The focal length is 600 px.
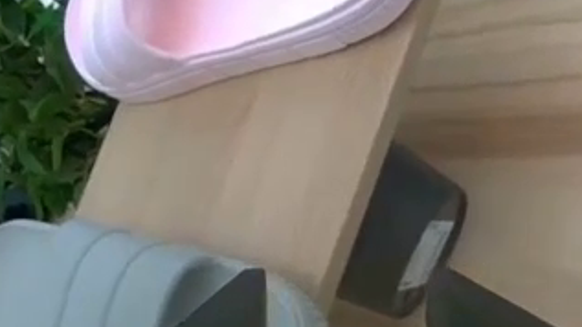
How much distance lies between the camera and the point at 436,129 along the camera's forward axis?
1.314ft

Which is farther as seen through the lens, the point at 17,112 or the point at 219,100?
the point at 17,112

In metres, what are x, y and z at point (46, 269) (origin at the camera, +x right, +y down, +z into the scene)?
(-0.111, 0.048, 0.271)

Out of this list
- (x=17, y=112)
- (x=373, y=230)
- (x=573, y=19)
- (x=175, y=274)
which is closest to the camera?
(x=175, y=274)

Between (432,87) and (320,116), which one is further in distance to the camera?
(432,87)

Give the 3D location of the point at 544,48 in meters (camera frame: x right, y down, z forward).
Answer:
(0.158, -0.071, 0.370)

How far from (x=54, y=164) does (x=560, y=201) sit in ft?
1.192

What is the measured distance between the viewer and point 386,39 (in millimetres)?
267

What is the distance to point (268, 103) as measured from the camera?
0.992 feet

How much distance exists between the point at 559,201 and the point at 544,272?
0.042 meters

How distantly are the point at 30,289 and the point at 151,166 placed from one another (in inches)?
3.96

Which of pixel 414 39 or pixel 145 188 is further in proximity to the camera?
pixel 145 188

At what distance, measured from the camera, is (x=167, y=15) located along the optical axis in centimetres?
30.7

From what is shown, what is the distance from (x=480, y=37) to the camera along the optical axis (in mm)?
401

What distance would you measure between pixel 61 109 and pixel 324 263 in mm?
294

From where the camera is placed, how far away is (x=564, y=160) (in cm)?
34.0

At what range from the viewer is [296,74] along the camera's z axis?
297mm

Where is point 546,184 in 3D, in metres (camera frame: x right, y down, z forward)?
(0.149, 0.012, 0.343)

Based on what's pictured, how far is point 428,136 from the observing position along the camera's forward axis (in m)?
0.402

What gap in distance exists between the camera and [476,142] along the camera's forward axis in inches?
14.93

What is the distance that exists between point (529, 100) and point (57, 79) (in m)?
0.338

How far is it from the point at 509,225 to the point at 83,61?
0.266 m

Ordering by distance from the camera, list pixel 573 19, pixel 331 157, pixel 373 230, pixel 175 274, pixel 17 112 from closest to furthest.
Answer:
pixel 175 274 → pixel 331 157 → pixel 373 230 → pixel 573 19 → pixel 17 112
